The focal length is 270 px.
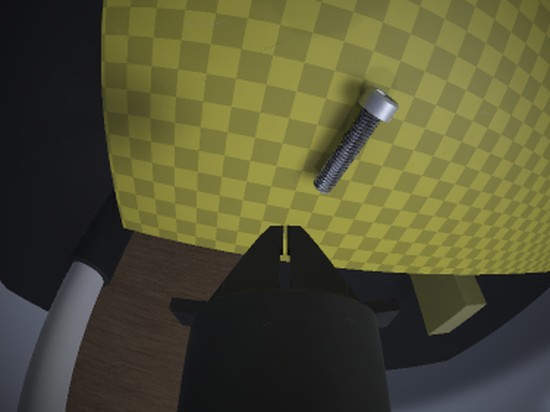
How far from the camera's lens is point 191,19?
6.72 inches

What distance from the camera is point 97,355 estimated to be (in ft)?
3.19

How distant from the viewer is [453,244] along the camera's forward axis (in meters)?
0.34

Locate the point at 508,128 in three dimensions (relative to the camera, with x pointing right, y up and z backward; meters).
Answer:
(0.257, 0.078, -0.213)

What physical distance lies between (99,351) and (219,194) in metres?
1.27

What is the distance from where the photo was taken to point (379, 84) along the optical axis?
201 mm

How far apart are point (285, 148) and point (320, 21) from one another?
0.12m

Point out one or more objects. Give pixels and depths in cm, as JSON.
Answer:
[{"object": "bolt", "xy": [357, 137], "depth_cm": 21.2}]

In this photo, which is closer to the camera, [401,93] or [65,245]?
[401,93]

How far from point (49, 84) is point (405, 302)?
3074 millimetres

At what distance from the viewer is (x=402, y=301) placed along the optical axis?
2189 mm

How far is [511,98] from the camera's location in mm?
190

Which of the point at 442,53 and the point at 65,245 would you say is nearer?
the point at 442,53

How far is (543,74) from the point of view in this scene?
0.534ft

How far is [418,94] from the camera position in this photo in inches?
7.99

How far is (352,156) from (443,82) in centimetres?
11.1

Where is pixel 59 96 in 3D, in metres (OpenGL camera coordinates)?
(-1.133, 0.528, -1.020)
